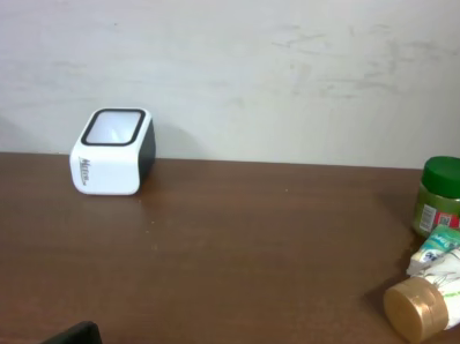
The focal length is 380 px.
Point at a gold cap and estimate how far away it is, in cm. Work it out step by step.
Position in the image: (417, 313)
Edge pixels: (402, 281), (430, 336)
Span in the image = √((430 − 402)² + (336 − 281)²) = 62 px
True span ≈ 4.6 cm
Distance from the camera = focal length × true span ÷ span in the image = 380 × 4.6 ÷ 62 = 28.2 cm
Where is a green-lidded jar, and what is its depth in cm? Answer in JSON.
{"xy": [453, 179], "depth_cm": 39.6}
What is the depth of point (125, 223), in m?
0.454
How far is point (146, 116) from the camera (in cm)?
54.8
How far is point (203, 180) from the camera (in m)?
0.562
